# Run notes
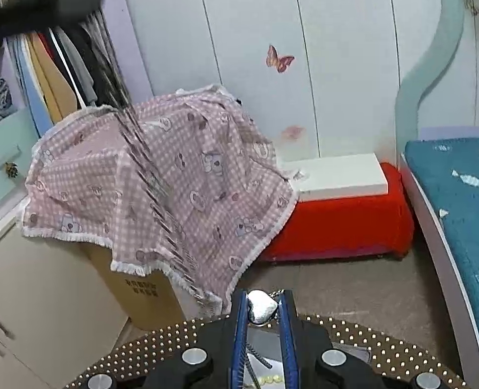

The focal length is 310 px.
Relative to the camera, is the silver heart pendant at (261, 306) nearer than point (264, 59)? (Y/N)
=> Y
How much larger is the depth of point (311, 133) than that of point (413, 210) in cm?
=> My estimate is 21.0 cm.
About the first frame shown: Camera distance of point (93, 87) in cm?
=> Estimated at 117.2 cm.
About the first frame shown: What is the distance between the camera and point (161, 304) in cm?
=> The depth is 106.4 cm.
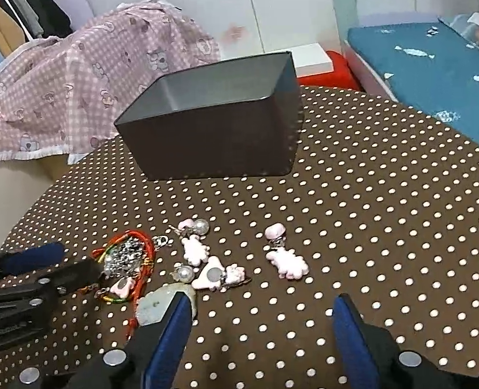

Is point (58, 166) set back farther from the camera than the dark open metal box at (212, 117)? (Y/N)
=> Y
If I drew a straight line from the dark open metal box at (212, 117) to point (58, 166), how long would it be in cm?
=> Estimated: 102.0 cm.
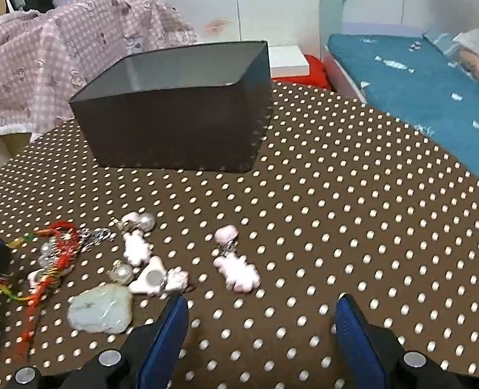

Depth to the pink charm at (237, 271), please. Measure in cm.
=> About 15.1 cm.
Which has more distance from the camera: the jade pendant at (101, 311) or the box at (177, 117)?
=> The box lies farther out.
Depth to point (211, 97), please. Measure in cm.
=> The depth is 17.9 cm.
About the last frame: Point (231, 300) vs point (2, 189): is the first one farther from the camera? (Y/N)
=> N
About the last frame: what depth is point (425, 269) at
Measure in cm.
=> Depth: 14.2 cm.
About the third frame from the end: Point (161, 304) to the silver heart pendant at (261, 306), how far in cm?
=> approx 105.2 cm
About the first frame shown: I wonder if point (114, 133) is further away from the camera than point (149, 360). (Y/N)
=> Y
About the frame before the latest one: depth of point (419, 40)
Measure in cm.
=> I'd estimate 103.0 cm.
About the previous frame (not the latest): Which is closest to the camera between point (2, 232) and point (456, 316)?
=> Looks like point (456, 316).
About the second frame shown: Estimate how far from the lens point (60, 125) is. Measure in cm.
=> Close to 85.8 cm.
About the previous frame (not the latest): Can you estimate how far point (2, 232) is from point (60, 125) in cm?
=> Estimated: 39.7 cm.
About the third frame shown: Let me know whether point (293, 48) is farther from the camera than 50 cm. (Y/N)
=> Y
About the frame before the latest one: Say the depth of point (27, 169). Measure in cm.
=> I'd estimate 93.5 cm.
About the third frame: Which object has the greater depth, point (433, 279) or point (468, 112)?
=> It's point (468, 112).
